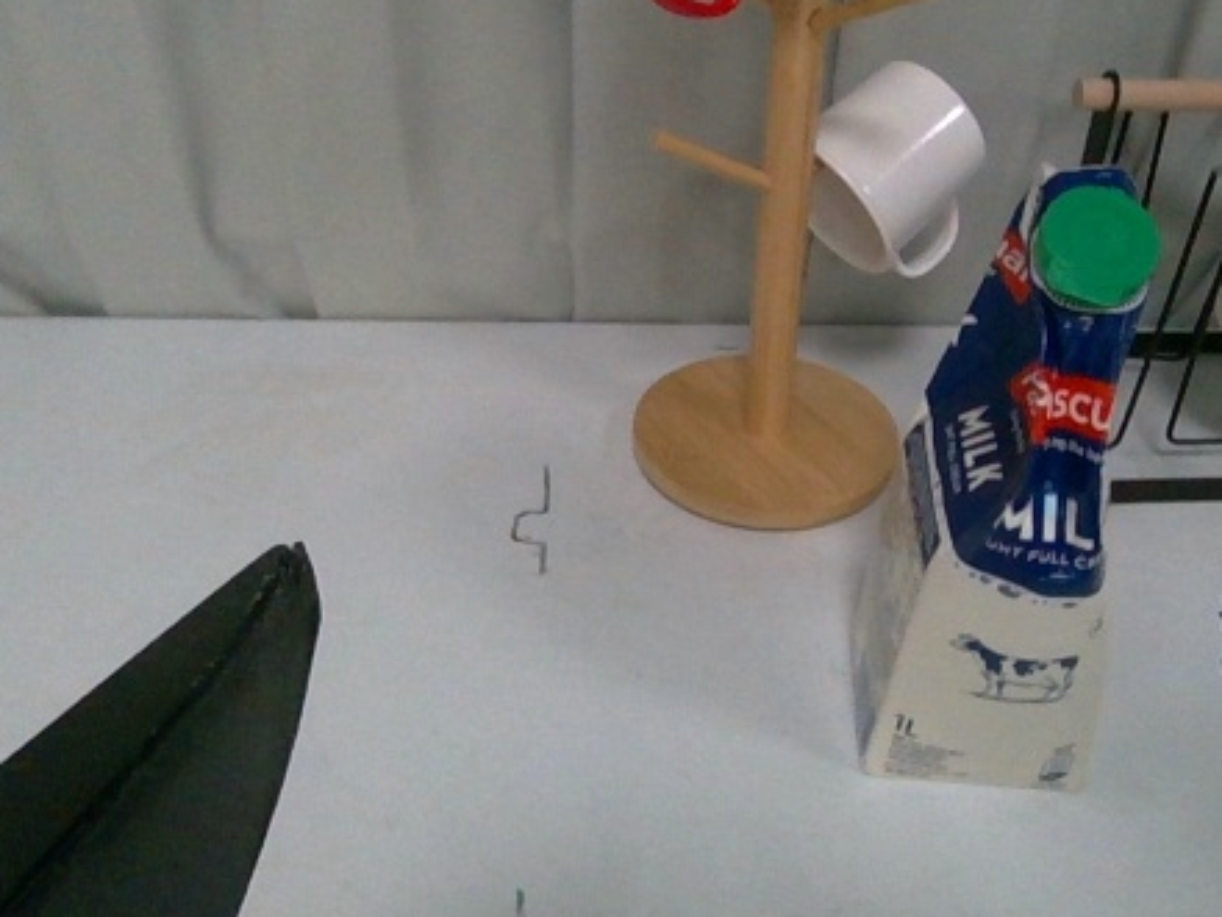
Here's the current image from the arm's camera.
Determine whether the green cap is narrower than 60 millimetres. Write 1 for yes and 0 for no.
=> 1
